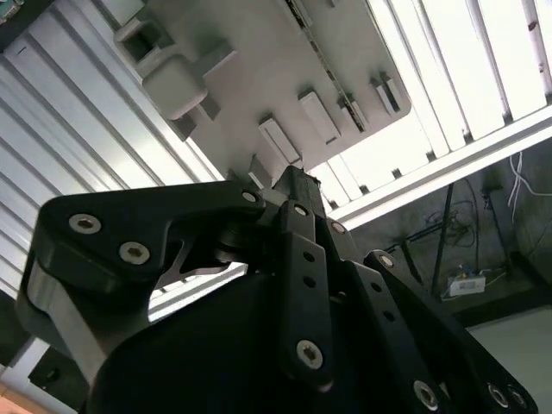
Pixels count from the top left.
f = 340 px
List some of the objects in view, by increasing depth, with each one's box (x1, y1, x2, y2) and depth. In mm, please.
gray plastic panel: [147, 0, 411, 177]; 319 mm
white electrical box: [449, 275, 486, 297]; 1545 mm

